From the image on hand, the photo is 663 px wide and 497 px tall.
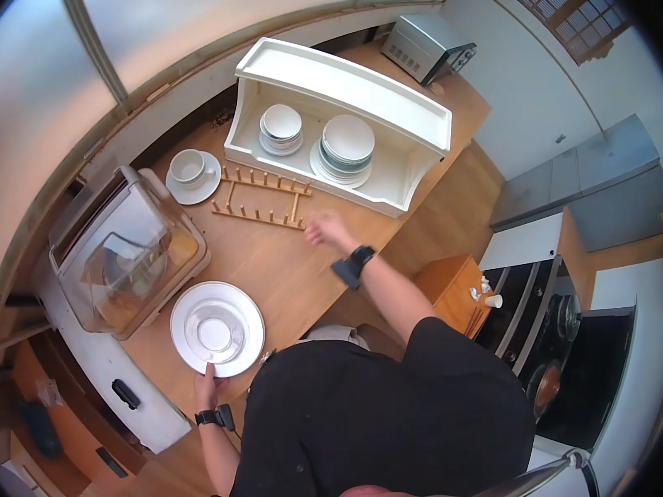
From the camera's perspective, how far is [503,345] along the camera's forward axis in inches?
38.18

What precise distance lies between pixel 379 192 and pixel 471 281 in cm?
83.7

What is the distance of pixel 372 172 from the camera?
78.1 cm

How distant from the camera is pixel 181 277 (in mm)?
495

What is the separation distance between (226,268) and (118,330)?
343 mm

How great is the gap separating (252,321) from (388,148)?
67.3 cm

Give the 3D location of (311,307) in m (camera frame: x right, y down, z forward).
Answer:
(-0.053, 0.162, 0.686)

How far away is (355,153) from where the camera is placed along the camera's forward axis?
67.3 cm

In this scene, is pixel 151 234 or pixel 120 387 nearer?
pixel 151 234

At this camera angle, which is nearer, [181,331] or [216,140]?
[181,331]

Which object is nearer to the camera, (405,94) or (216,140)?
(405,94)

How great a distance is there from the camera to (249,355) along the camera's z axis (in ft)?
1.938

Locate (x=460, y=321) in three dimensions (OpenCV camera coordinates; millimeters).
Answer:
(686, 380, 1182)

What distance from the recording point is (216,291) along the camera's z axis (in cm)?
60.4

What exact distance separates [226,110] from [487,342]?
5.395ft

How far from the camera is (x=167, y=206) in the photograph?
1.504 feet

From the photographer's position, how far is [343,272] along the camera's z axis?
51.9cm

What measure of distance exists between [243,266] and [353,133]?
0.480 meters

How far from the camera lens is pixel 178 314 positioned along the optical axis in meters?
0.564

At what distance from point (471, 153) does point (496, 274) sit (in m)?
1.159

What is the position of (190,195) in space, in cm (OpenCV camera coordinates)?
(-39.3, -15.1, 62.7)
